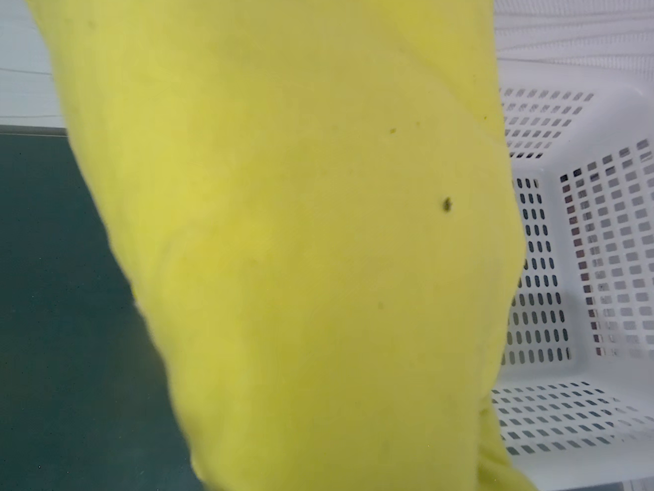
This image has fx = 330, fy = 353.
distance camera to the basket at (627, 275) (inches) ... 11.0
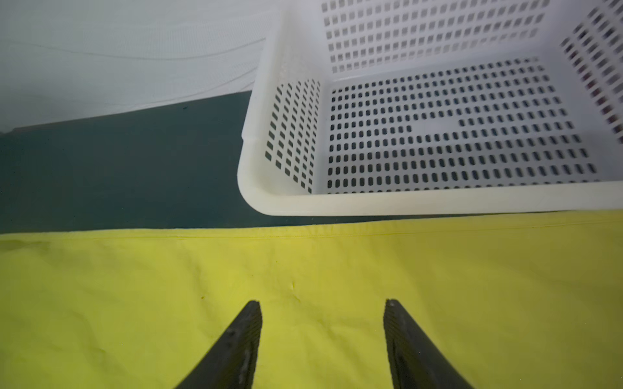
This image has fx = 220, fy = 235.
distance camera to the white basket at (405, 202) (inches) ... 5.3
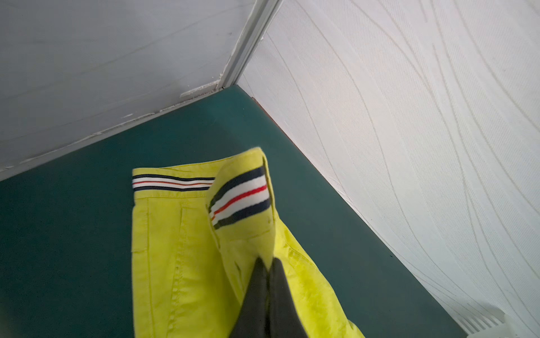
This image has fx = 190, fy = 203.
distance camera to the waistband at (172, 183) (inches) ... 10.4
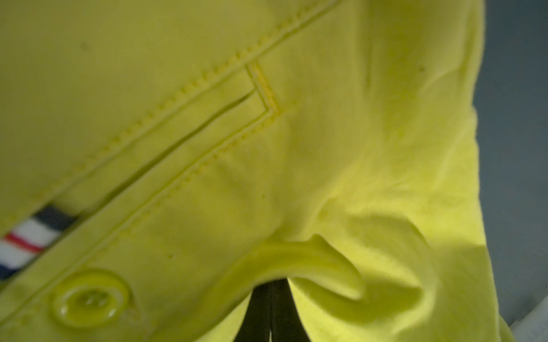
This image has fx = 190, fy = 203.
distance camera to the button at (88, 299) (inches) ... 2.7
